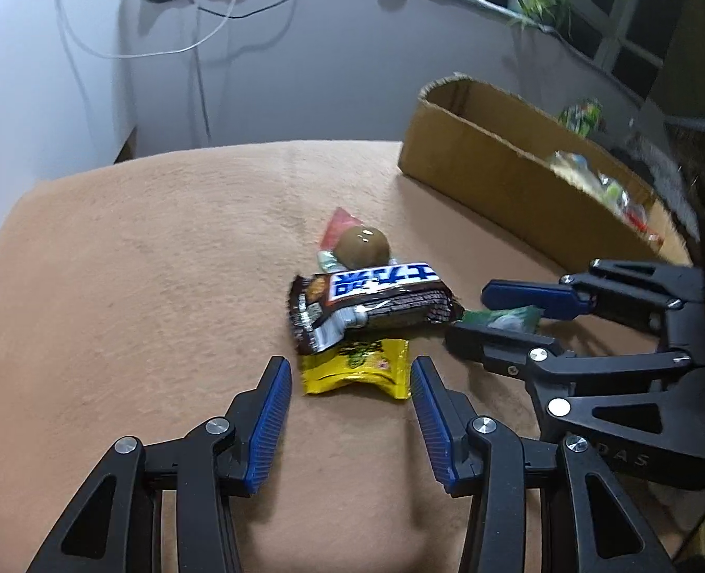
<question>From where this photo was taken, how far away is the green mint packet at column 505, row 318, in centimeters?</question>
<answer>13.8 cm.</answer>
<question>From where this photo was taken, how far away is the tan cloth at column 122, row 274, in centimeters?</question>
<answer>13.6 cm.</answer>
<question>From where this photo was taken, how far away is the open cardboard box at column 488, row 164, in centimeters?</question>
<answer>18.1 cm.</answer>
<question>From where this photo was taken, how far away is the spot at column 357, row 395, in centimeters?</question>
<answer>12.5 cm.</answer>
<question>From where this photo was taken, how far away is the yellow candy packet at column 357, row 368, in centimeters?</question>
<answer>12.3 cm.</answer>
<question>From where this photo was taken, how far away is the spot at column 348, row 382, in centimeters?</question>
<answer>12.1 cm.</answer>
